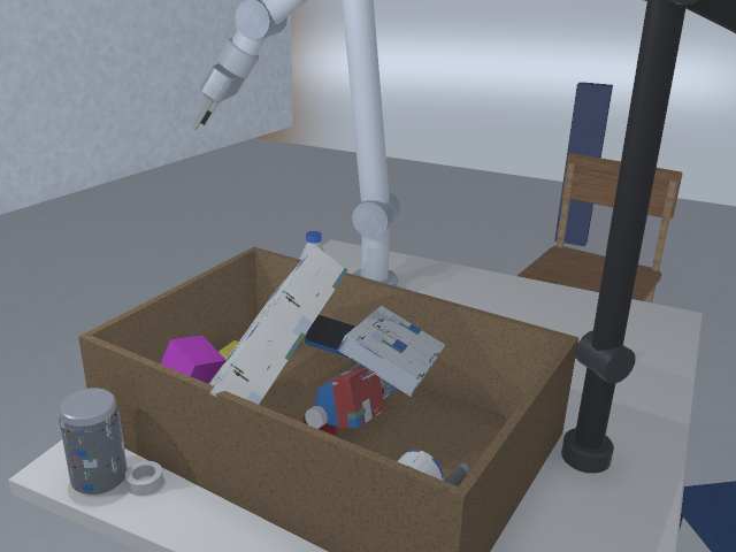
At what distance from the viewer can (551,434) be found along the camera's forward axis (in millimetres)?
1083

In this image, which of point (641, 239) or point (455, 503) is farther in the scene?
point (641, 239)

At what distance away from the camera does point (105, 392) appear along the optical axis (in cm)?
99.1

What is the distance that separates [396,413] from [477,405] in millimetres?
135

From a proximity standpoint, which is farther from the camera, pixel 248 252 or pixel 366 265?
pixel 366 265

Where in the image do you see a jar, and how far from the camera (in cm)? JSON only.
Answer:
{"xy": [92, 441], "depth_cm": 95.3}

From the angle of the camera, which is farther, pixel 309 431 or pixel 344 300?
pixel 344 300

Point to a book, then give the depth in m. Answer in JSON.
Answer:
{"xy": [392, 349], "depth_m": 1.034}

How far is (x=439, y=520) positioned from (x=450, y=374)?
429mm

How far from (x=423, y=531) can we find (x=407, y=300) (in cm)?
45.5

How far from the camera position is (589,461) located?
1061 millimetres

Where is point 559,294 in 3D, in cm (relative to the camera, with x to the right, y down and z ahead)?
(40.6, 4.0, 159.5)

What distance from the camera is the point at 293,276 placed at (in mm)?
1030

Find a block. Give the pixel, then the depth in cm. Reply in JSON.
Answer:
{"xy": [193, 358], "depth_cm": 108.5}

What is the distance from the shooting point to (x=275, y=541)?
933 mm

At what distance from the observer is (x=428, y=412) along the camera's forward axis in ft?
3.90

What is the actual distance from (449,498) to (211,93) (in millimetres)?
1003

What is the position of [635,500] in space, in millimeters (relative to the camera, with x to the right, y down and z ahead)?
(363, 306, 1026)

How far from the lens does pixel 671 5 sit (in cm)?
81.3

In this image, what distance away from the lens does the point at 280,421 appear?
880 mm
